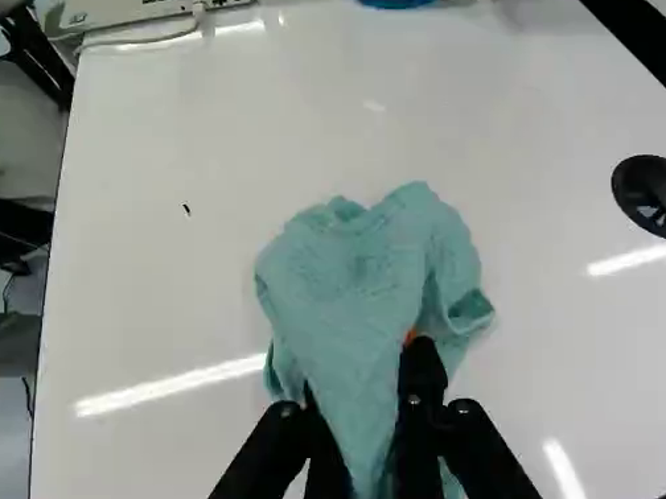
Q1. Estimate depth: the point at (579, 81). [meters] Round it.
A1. 0.31

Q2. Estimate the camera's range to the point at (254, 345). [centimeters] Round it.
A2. 22

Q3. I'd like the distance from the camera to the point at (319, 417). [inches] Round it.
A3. 5

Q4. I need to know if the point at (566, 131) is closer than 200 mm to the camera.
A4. nope

